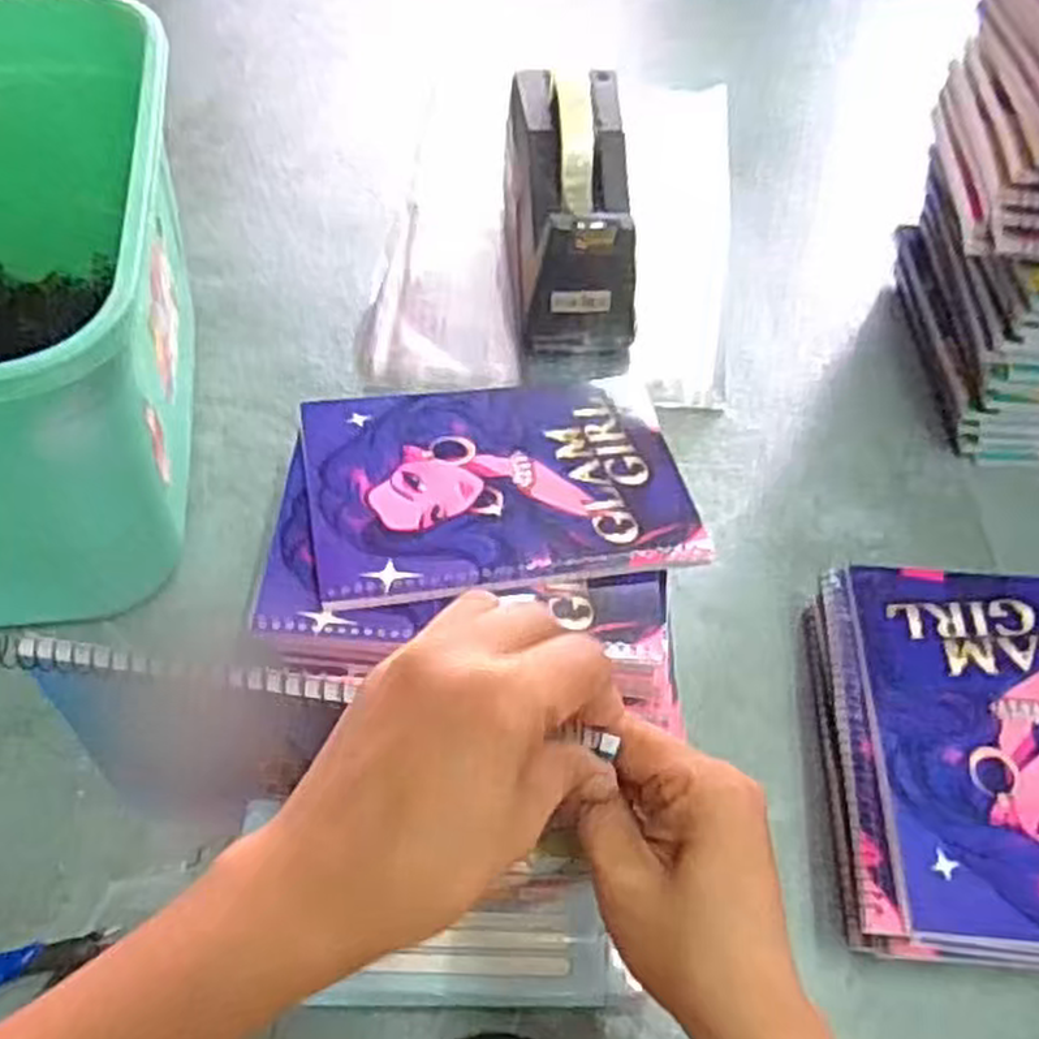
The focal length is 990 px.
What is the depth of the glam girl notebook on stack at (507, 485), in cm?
52.1
